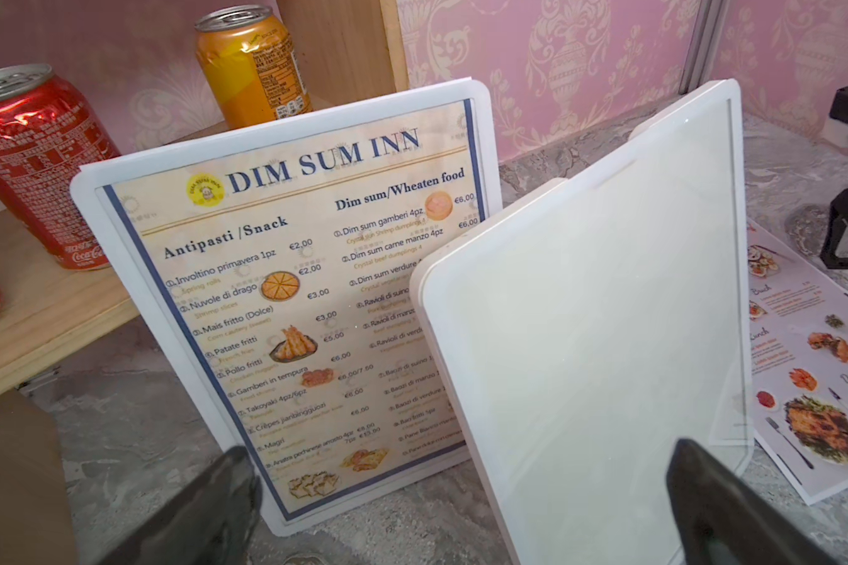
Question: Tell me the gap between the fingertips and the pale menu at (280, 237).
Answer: 7.9 inches

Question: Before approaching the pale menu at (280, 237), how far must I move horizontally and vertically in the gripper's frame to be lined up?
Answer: left: 4.3 inches, down: 1.4 inches

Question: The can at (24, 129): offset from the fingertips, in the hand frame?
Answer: left: 9.5 inches, up: 1.0 inches, forward: 6.5 inches

